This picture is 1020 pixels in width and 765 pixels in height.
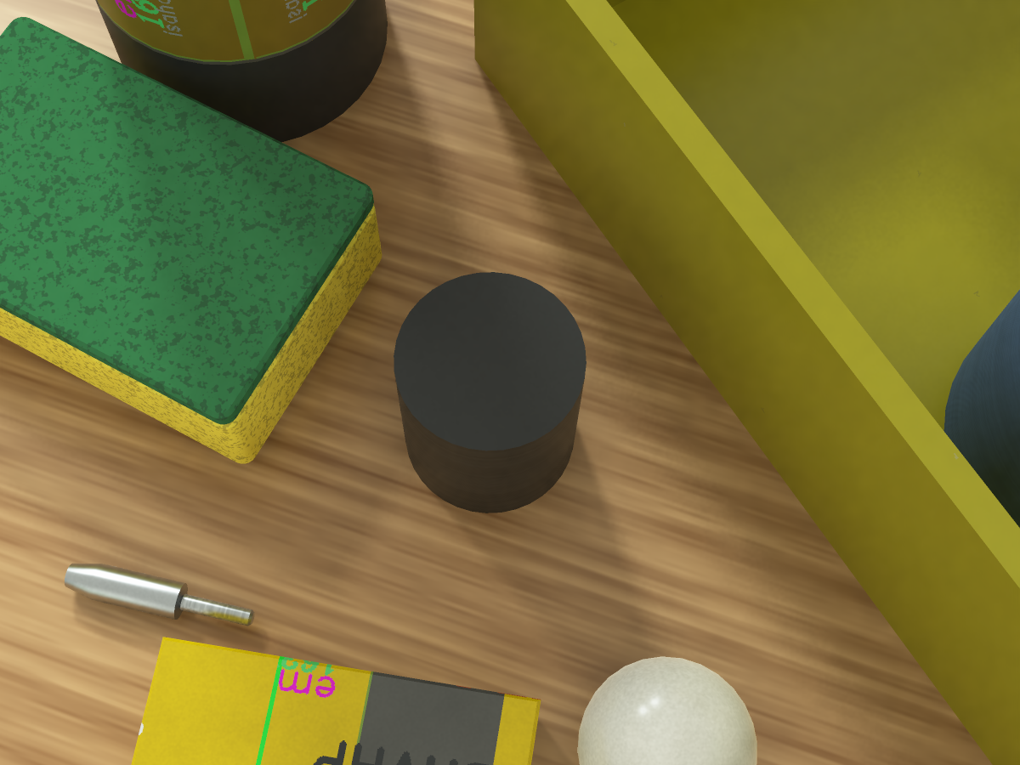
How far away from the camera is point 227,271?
1.152ft

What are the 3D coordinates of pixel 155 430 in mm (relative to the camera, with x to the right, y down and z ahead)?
(-90, 12, 375)

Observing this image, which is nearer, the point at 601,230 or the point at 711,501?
the point at 711,501

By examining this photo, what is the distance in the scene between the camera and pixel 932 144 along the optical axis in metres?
0.405

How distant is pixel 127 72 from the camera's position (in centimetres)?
37.1

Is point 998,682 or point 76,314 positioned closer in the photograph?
point 998,682

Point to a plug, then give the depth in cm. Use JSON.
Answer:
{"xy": [147, 593], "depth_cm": 35.1}

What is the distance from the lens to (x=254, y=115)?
1.282 feet

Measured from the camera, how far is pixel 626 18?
1.372ft

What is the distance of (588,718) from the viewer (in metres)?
0.324

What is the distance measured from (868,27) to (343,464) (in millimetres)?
194

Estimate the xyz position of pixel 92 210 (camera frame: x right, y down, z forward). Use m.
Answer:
(-0.101, -0.042, 0.356)

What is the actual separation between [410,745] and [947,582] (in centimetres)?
12.1

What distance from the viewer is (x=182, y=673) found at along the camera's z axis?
32.5cm

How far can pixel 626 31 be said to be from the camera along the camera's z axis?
0.332 meters

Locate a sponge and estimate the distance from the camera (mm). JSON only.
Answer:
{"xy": [167, 243], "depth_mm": 353}

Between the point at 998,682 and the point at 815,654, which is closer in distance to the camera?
the point at 998,682

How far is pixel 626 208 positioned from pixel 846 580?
107 millimetres

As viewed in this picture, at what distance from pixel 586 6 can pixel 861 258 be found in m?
0.109
